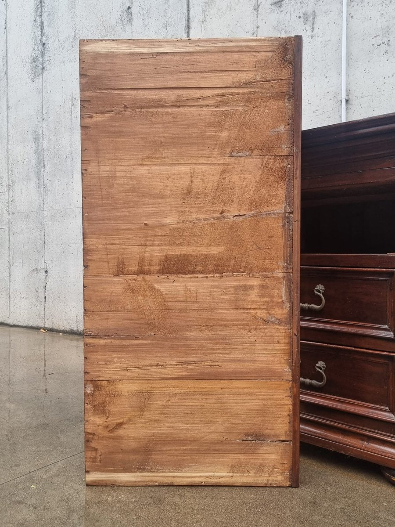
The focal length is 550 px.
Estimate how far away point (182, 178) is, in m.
1.425
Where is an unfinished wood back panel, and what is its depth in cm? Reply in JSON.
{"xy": [190, 261], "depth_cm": 142.5}
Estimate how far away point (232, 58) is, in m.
1.409
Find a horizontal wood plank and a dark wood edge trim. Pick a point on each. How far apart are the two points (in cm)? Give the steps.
Horizontal wood plank: at (184, 63), depth ≈ 141.6 cm
Dark wood edge trim: at (297, 243), depth ≈ 141.8 cm
Offset across the image ≈ 54.7 cm
Depth offset = 141.8 - 141.6 = 0.2 cm
Distance = √(offset across the image² + depth offset²) = √(54.7² + 0.2²) = 54.7 cm
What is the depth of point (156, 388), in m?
1.432
